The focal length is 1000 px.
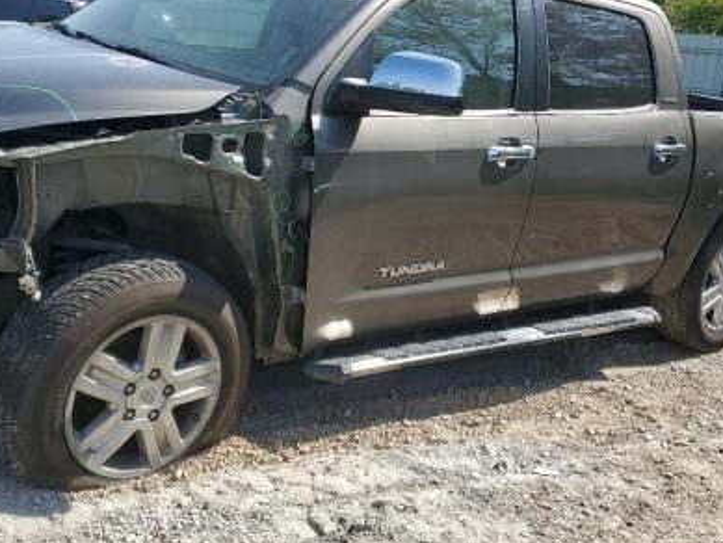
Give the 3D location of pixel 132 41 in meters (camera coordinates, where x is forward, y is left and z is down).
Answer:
(4.02, 0.94, -0.94)

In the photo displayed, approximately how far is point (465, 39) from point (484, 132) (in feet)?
1.34

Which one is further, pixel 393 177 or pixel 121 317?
pixel 393 177

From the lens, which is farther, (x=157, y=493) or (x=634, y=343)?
(x=634, y=343)

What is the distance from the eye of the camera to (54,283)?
320 cm

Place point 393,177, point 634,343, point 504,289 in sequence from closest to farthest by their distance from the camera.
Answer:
point 393,177 < point 504,289 < point 634,343

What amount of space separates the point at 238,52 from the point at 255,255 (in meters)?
0.81

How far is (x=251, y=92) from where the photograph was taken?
3536mm

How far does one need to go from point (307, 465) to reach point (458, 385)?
1267mm

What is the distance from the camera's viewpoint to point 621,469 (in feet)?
13.9

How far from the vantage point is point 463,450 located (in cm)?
419

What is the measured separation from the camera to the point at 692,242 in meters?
5.39

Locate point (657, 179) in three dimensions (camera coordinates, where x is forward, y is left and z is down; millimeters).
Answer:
(4989, -1459, -457)

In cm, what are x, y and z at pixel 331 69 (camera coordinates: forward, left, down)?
(365, 11, -74)

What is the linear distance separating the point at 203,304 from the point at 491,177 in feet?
4.71

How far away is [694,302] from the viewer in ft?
18.6

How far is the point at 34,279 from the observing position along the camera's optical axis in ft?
10.2

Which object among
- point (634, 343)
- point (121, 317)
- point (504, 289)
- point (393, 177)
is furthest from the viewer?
point (634, 343)

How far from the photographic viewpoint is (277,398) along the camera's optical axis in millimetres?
4411

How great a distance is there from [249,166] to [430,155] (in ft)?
2.67

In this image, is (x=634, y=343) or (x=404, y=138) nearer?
(x=404, y=138)

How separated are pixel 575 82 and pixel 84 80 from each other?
7.77ft

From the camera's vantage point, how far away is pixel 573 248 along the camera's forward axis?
4.73 metres
